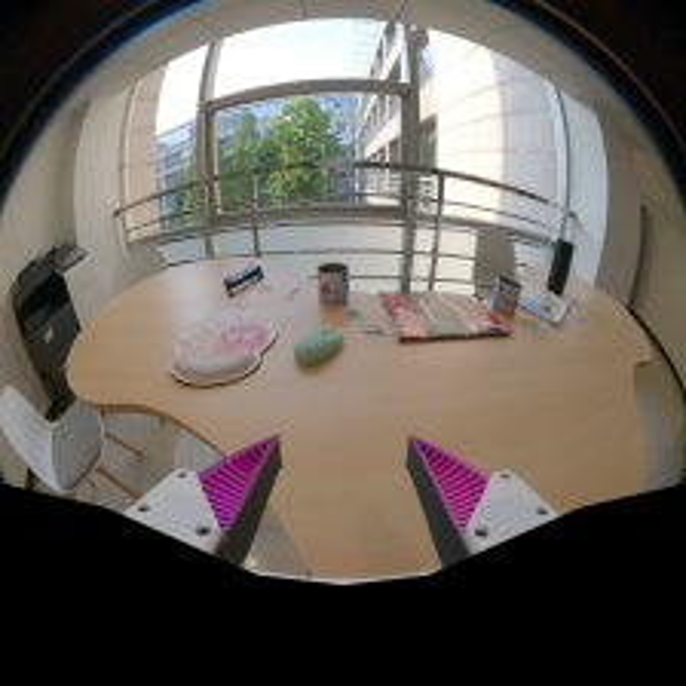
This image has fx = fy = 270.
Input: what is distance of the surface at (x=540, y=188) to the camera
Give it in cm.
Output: About 165.7 cm.
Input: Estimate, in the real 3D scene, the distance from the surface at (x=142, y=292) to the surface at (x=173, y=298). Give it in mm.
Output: About 233 mm.
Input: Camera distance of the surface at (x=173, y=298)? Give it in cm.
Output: About 68.8 cm.
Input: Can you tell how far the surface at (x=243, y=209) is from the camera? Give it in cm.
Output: About 172.2 cm.
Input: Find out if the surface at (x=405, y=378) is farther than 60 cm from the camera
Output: No.
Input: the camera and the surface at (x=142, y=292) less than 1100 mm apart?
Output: Yes.
